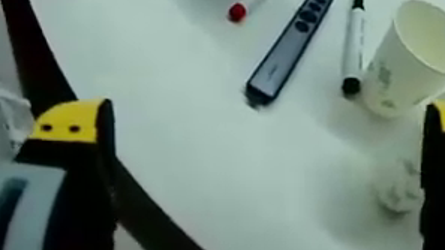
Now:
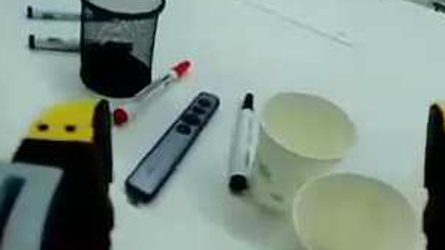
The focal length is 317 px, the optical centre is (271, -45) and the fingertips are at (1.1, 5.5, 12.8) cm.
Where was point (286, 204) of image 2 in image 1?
[399, 112]
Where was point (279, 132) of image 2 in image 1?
[409, 40]
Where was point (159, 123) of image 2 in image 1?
[277, 19]
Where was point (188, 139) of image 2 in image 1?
[305, 38]
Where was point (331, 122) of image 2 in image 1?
out of view
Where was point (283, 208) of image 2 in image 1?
[393, 115]
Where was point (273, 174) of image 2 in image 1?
[391, 81]
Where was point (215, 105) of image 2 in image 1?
[329, 2]
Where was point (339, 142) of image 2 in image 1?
out of view
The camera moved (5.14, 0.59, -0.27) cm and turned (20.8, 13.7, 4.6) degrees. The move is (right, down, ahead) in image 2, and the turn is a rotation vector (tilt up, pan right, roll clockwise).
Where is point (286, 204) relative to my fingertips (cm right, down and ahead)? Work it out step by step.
Match in image 1: (399, 112)
Lens distortion: too large to triangulate
Depth by eye ≈ 17.9 cm
Right of the camera ≈ 1.1 cm
Down from the camera ≈ 18.3 cm
Offset = (right, down, depth) - fingertips = (1.1, 18.3, 17.9) - (1.1, 5.5, 12.8) = (0.0, 12.8, 5.1) cm
Is that point where the fingertips would close? no
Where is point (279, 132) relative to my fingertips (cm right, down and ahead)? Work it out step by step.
Match in image 1: (409, 40)
Lens distortion: too large to triangulate
Depth by eye ≈ 22.2 cm
Right of the camera ≈ 0.6 cm
Down from the camera ≈ 14.0 cm
Offset = (right, down, depth) - fingertips = (0.6, 14.0, 22.2) - (1.1, 5.5, 12.8) = (-0.5, 8.5, 9.4) cm
Is that point where the fingertips would close? no
